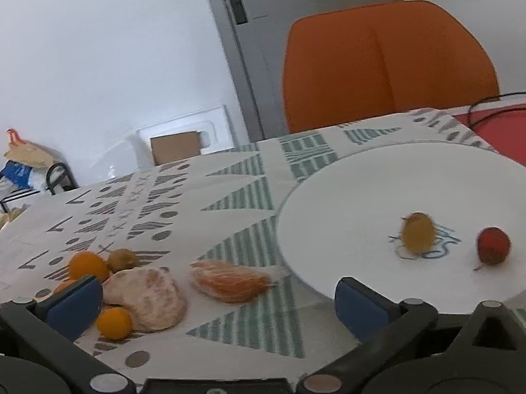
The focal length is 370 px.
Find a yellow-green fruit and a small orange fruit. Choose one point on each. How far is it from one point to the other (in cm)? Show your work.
Yellow-green fruit: at (121, 260), depth ≈ 30.8 cm
Small orange fruit: at (115, 321), depth ≈ 24.0 cm
Offset across the image ≈ 3.4 cm
Depth offset = 30.8 − 24.0 = 6.8 cm
Distance = √(offset across the image² + depth offset²) = √(3.4² + 6.8²) = 7.6 cm
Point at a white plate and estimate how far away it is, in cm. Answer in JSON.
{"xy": [337, 224], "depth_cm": 27.0}
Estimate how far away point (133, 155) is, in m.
1.67
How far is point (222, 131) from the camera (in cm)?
172.9
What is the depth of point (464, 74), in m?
0.60
